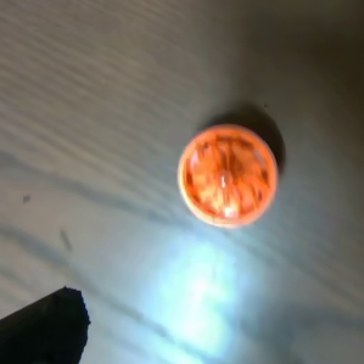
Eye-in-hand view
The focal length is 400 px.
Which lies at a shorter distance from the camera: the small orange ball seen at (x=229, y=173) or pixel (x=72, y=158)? small orange ball seen at (x=229, y=173)
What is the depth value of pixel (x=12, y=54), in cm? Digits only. 24.4
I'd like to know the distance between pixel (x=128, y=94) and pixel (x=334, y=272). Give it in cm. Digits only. 15.6
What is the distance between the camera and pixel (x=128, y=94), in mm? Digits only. 232
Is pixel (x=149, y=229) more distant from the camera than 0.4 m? No
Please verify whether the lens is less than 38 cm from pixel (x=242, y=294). Yes
